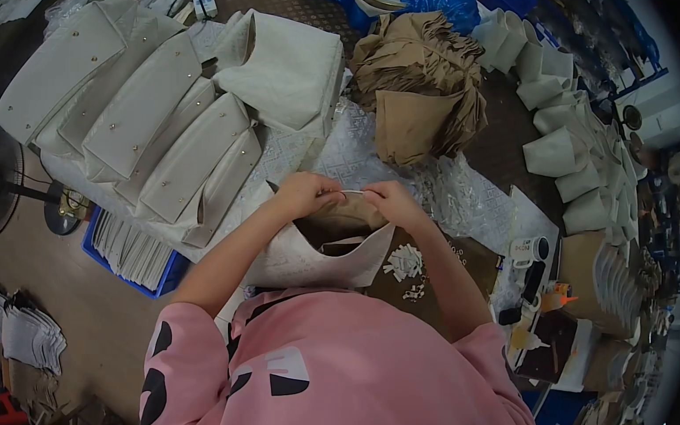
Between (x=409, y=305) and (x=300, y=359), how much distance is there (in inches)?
20.72

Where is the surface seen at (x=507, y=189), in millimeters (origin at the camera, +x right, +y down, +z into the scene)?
(635, -98, 883)

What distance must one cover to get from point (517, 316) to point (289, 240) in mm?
870

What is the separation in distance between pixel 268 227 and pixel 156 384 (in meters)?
0.29

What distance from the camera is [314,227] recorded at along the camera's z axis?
1.780ft

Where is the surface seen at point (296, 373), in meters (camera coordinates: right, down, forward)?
(-0.037, 0.147, 0.216)

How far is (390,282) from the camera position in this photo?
0.69m

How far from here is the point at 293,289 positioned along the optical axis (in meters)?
0.53

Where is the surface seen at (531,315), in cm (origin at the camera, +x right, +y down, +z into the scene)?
(77.5, 38.0, 82.3)

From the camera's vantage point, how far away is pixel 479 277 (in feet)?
2.50

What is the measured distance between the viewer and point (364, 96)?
0.73 metres

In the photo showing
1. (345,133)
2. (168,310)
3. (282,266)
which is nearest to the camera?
(168,310)

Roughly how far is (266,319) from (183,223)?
25.3cm

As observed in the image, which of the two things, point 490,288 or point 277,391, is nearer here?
point 277,391

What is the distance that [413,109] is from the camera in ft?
1.88

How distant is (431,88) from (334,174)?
1.119ft

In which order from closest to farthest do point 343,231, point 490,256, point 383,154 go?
point 343,231 → point 383,154 → point 490,256

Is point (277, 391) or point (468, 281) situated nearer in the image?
point (277, 391)

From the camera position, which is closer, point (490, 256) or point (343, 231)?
point (343, 231)

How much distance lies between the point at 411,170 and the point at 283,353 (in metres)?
0.62

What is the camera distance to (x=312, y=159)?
0.69 metres

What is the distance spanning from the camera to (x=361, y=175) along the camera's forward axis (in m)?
0.69

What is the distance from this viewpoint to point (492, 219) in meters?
0.84
